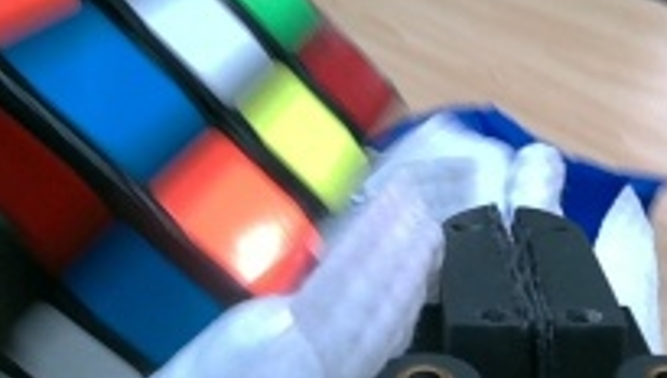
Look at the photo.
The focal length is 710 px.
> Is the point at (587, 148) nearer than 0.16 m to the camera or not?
No
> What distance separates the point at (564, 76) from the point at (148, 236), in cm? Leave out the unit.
39.9
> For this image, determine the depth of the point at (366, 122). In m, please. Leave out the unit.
0.086
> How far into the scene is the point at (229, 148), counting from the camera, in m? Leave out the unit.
0.071
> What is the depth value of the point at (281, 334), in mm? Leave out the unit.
89
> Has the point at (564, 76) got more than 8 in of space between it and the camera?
Yes
